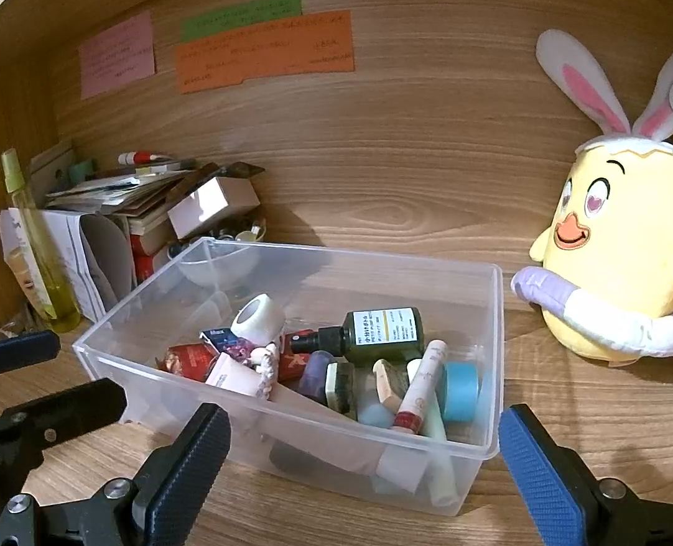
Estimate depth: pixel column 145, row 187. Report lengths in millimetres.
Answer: That's 337 mm.
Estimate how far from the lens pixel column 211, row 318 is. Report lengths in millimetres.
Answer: Depth: 344 mm.
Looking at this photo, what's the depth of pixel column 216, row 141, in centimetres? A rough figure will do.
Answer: Close to 41 cm.
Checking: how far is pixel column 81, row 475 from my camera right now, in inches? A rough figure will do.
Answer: Close to 8 in.
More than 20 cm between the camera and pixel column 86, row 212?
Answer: Yes.
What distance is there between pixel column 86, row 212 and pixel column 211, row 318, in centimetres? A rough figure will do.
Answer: The distance is about 17 cm.
